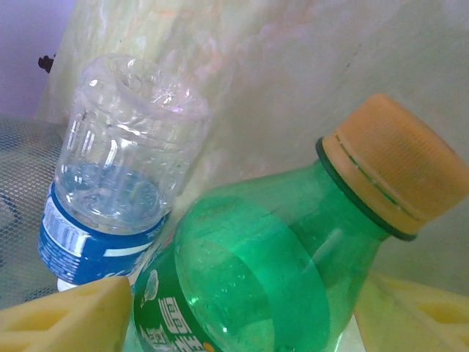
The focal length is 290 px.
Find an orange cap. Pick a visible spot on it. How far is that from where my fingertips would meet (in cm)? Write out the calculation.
Where the fingertips would meet: at (241, 288), depth ≈ 9.3 cm
Orange cap: at (399, 165), depth ≈ 6.2 cm
Ahead = object depth - fingertip depth = 6.2 - 9.3 = -3.1 cm
Right of the fingertips ≈ 3.4 cm
Down from the fingertips ≈ -3.9 cm
Straight-line distance = √(ahead² + right² + down²) = √((-3.1)² + 3.4² + (-3.9)²) = 6.0 cm
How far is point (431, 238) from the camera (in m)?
0.088
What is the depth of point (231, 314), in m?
0.073
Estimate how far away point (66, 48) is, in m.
0.317
